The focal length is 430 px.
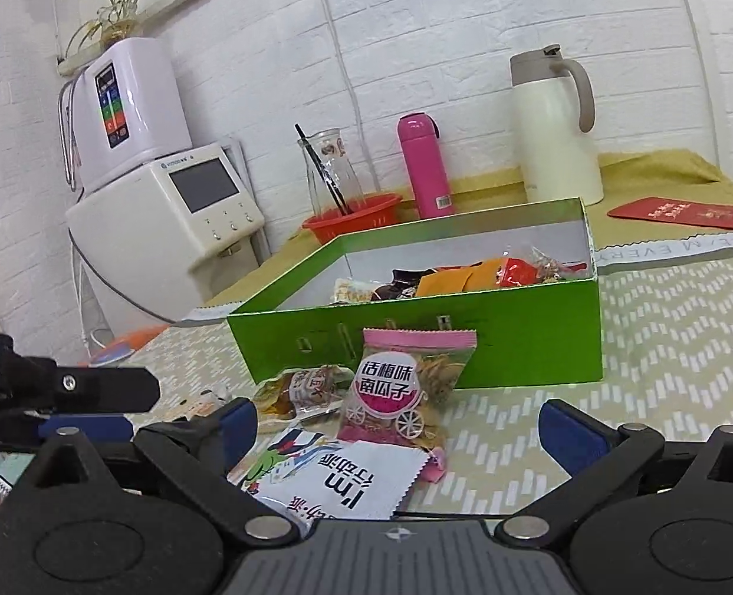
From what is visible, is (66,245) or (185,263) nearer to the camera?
(185,263)

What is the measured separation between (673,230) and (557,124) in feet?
0.845

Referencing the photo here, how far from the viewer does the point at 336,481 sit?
201 mm

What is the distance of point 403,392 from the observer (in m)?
0.229

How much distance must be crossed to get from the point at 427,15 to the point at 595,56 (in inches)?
12.34

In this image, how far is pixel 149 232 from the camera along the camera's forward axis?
0.816 m

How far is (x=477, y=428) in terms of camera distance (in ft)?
0.794

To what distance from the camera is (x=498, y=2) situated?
627 millimetres

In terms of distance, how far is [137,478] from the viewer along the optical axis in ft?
0.252

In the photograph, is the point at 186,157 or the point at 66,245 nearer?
the point at 186,157

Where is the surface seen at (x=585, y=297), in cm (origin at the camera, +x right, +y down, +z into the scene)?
(12.0, 0.0, 22.2)

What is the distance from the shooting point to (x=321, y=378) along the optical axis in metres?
0.299

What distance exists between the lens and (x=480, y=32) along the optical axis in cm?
66.4

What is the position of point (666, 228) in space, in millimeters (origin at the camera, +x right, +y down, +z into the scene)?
(355, -83, 432)

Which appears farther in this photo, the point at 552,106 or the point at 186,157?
the point at 186,157

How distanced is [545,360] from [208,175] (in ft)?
2.680

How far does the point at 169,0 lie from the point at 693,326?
1157mm

